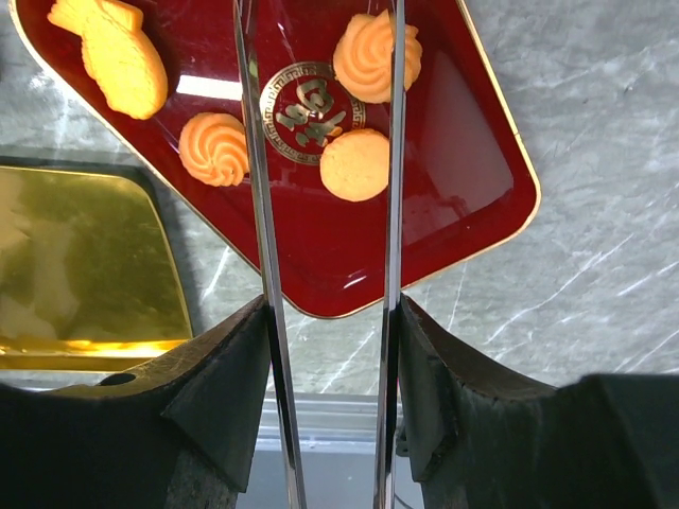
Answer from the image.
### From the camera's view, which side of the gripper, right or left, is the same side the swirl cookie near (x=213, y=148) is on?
left

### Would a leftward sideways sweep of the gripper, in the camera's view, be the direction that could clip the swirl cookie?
yes

